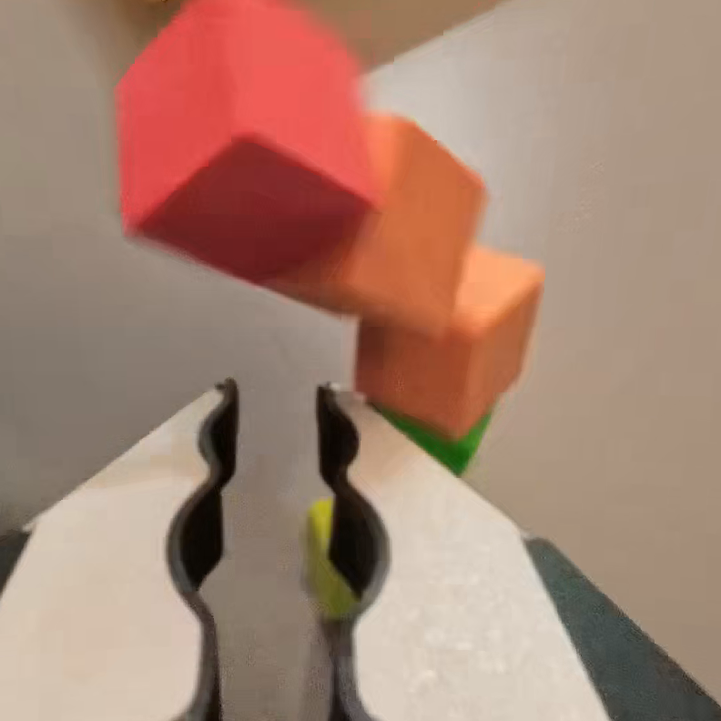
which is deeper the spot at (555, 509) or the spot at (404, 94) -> spot at (404, 94)
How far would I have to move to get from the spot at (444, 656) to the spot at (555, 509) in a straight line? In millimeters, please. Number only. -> 151
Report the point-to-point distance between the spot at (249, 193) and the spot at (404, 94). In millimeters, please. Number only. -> 241
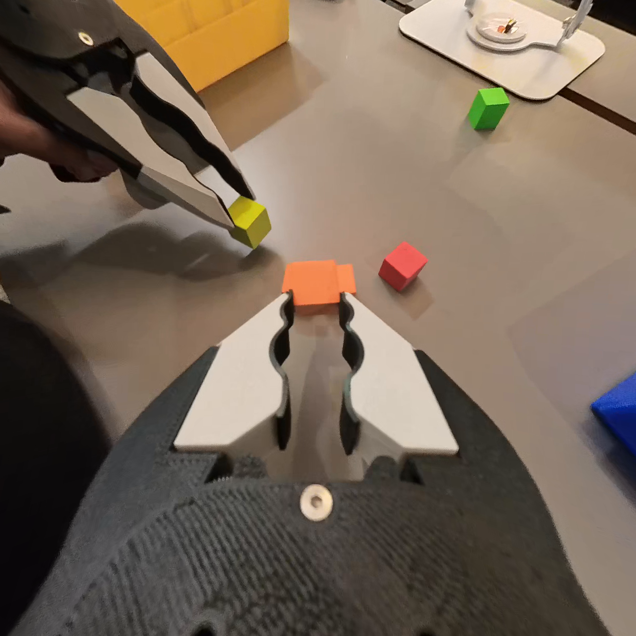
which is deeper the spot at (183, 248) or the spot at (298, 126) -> spot at (298, 126)
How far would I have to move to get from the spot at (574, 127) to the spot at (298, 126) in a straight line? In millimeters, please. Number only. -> 306
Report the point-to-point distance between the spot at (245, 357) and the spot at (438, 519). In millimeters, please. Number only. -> 65
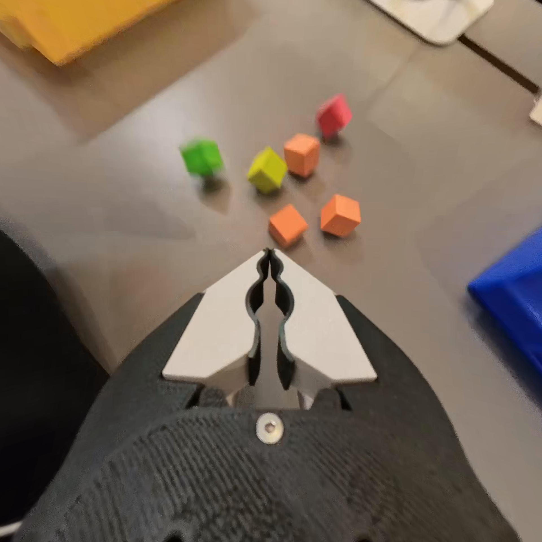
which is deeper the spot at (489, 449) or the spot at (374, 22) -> spot at (374, 22)
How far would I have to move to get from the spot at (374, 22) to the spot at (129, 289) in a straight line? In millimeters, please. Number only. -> 464
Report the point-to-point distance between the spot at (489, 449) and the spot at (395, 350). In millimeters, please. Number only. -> 230
